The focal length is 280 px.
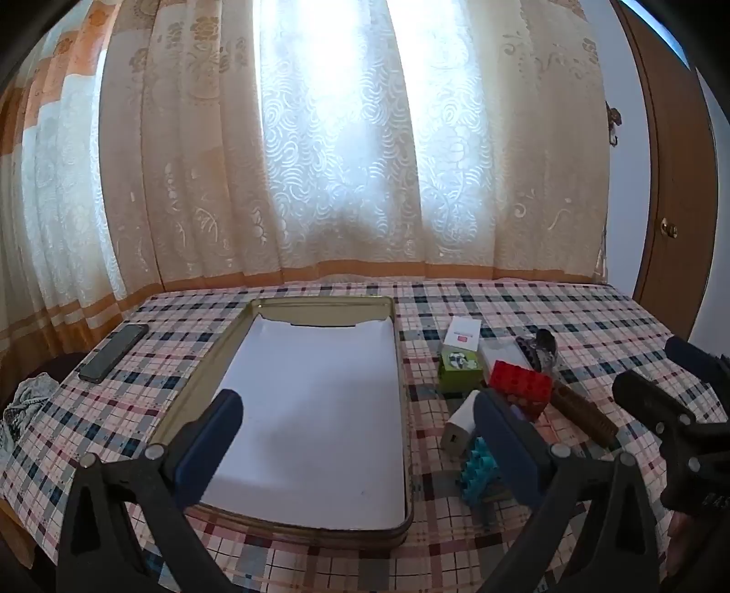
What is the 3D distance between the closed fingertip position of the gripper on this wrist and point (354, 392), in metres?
0.152

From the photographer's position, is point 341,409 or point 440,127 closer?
point 341,409

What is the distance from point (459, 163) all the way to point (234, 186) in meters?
0.403

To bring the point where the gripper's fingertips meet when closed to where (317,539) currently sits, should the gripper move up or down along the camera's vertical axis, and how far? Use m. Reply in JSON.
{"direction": "down", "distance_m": 0.100}

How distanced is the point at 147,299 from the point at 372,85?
0.658 metres

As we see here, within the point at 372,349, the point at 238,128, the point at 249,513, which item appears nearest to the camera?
the point at 249,513

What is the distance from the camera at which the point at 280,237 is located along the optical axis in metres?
0.497

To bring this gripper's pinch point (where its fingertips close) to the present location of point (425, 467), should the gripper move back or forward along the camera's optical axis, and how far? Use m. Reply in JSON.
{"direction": "forward", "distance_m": 0.066}

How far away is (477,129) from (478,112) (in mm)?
33

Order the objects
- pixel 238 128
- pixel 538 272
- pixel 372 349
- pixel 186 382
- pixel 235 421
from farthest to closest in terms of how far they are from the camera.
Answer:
pixel 538 272, pixel 238 128, pixel 372 349, pixel 186 382, pixel 235 421

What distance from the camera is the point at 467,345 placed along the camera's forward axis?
0.992 feet

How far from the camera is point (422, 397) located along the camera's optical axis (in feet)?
0.887

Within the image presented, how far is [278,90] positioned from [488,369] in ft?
1.703

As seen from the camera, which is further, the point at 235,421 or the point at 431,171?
the point at 431,171

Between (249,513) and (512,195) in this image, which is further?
(512,195)

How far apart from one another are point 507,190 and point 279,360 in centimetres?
49.4

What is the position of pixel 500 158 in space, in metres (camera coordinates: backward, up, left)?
(-0.414, 0.288, -0.268)

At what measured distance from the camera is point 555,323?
37.5 cm

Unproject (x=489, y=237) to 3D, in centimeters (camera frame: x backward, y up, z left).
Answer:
(-48.3, 14.5, -25.7)

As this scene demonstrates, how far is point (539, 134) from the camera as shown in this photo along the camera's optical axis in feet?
1.196

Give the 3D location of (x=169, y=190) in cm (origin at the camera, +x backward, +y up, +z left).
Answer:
(-43.7, 25.0, 38.4)

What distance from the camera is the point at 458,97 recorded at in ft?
1.137

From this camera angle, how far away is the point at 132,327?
394 mm

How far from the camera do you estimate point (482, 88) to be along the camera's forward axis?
13.10 inches

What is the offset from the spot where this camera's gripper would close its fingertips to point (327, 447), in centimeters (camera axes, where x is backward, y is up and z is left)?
(-8.5, -8.0, 2.5)

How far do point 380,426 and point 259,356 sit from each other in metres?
0.175

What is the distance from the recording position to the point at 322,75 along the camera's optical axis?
356mm
